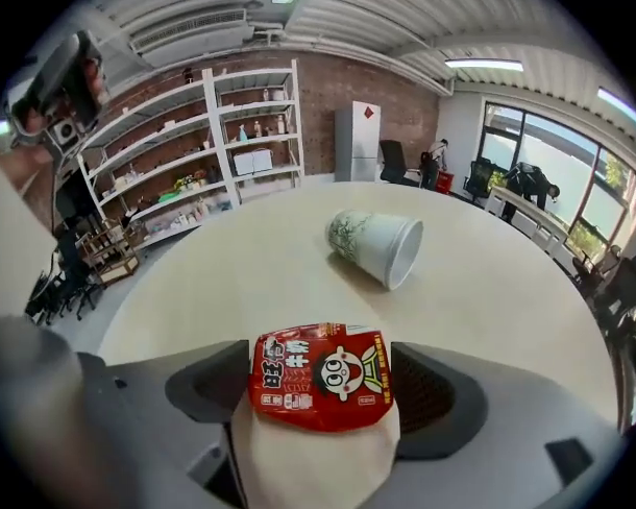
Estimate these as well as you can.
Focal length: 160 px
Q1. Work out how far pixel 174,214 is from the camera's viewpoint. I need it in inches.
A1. Around 79 in.

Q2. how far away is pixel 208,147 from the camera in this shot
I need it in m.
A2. Around 1.47 m.

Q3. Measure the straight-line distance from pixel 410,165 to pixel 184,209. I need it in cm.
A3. Around 491 cm.

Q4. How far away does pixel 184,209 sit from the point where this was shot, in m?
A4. Around 2.03 m.

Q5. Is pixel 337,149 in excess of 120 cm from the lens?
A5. Yep.

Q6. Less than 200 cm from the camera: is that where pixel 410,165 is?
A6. Nope.

